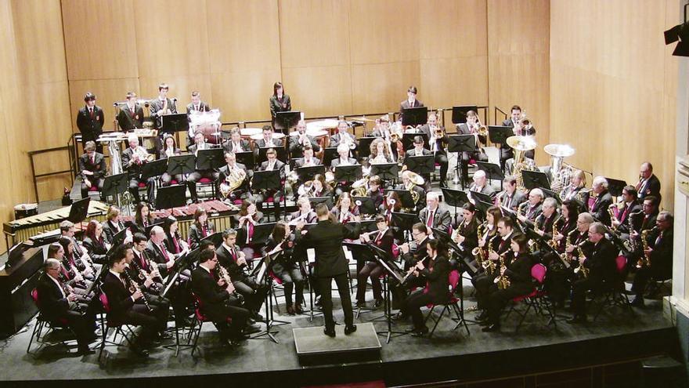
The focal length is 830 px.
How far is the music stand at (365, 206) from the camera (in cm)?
1124.2
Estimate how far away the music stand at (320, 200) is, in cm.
1141.4
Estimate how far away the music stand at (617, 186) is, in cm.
1189.8
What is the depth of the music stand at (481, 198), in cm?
1101.2
